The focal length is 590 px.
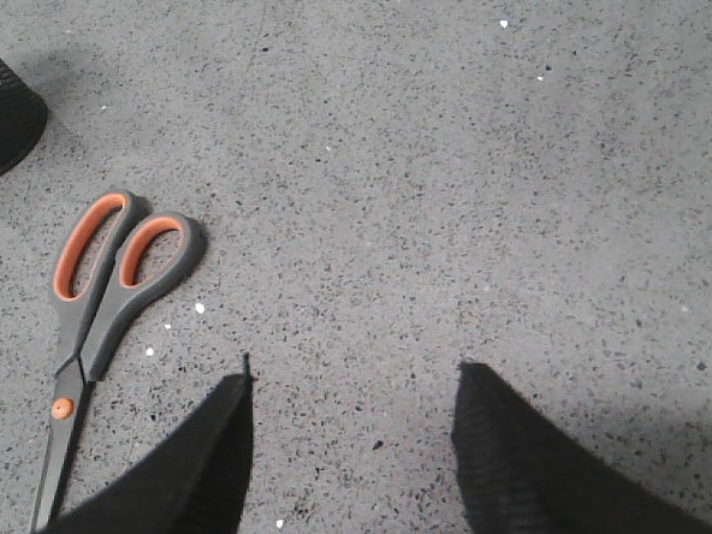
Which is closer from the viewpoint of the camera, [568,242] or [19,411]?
[568,242]

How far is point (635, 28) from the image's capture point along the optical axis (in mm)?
320

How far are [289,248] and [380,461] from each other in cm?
11.5

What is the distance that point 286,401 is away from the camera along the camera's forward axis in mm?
263

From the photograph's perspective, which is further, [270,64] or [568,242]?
[270,64]

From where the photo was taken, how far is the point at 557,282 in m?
0.262

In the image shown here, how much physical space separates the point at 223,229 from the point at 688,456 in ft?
0.768

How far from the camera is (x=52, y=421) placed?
10.93 inches

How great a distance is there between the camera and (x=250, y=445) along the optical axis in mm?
111

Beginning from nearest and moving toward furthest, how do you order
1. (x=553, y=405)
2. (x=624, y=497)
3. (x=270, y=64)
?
1. (x=624, y=497)
2. (x=553, y=405)
3. (x=270, y=64)

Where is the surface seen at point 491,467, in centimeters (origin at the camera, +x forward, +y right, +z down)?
(9.4, 2.1, 3.1)

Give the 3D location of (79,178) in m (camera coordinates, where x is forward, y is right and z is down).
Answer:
(0.357, -0.167, -0.053)

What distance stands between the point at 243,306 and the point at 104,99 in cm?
19.6

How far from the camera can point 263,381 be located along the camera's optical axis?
0.269m

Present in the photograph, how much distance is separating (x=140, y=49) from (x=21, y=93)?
0.081 m

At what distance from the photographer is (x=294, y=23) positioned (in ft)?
1.264

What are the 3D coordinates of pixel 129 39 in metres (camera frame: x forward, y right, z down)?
(0.414, -0.159, -0.160)

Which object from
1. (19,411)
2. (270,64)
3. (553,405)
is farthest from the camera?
(270,64)

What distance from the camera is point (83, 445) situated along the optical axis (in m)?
0.274

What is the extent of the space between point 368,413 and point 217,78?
239 mm

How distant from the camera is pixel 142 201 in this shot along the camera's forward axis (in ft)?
1.100

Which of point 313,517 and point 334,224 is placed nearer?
point 313,517

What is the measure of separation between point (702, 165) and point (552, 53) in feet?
0.334
